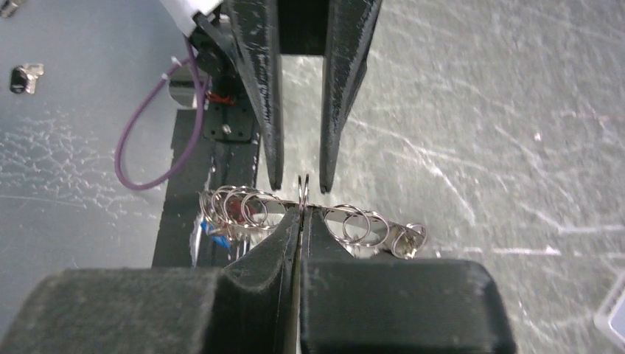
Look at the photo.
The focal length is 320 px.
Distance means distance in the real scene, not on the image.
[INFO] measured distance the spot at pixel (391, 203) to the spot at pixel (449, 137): 14.6 centimetres
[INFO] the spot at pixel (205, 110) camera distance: 48.0 centimetres
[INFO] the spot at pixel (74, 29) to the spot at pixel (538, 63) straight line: 78.6 centimetres
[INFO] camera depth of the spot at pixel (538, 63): 55.1 centimetres
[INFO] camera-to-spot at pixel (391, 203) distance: 45.4 centimetres
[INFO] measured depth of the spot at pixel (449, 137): 49.4 centimetres
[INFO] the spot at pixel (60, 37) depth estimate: 51.3 centimetres
